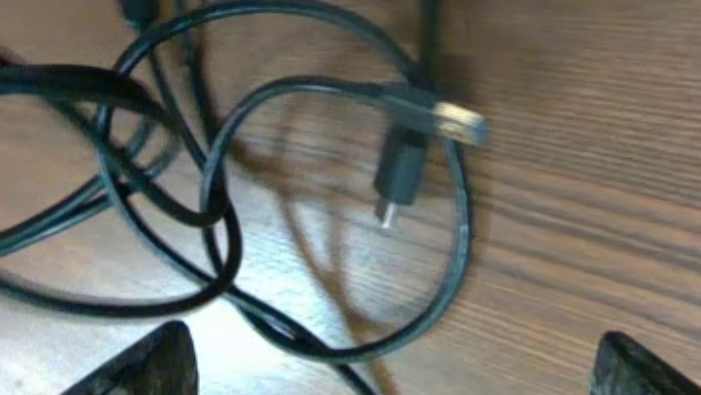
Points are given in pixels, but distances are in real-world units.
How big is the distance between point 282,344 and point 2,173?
26.4 cm

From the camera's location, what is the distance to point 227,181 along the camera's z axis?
0.28 m

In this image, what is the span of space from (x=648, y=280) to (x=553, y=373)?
1.84 inches

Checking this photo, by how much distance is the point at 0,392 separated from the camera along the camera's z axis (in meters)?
0.49

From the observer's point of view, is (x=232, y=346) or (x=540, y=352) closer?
(x=540, y=352)

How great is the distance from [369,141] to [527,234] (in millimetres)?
68

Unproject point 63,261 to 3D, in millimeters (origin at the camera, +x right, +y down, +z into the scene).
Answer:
(-174, 38, 395)

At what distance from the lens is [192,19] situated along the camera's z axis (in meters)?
0.26

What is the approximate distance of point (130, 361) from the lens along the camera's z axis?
8.4cm

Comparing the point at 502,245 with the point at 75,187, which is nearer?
the point at 502,245

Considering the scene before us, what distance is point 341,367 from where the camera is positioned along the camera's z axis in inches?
10.24

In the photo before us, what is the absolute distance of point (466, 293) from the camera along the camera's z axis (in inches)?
8.59

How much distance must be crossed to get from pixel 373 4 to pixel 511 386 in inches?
5.62

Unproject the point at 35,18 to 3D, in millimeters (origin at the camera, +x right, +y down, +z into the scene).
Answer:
(-184, -105, 365)

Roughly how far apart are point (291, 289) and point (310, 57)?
100 mm

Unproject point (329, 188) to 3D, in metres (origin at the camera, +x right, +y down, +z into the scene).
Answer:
(-0.008, -0.004, 0.248)

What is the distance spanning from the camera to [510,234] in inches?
7.98

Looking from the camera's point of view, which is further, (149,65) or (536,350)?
(149,65)

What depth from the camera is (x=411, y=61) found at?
0.687 ft

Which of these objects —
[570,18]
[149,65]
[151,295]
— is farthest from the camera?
[151,295]

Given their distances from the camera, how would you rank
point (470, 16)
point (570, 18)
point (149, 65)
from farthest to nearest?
point (149, 65), point (470, 16), point (570, 18)

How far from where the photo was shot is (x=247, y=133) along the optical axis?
271 mm

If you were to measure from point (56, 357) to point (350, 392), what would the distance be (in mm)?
250
